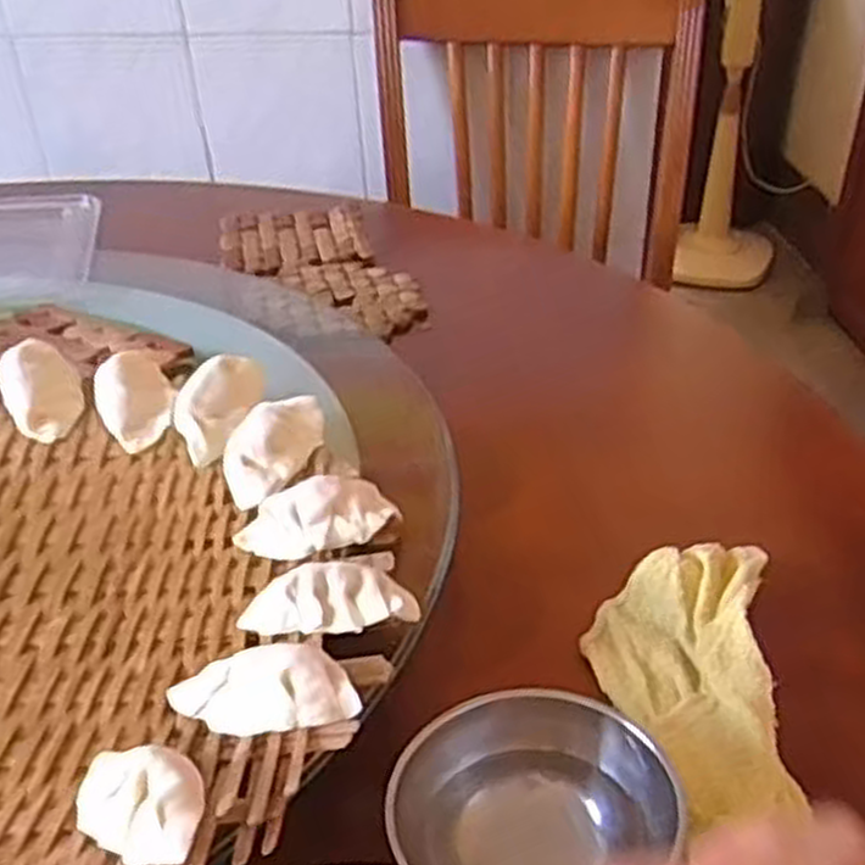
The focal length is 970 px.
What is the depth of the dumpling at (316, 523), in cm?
47.9
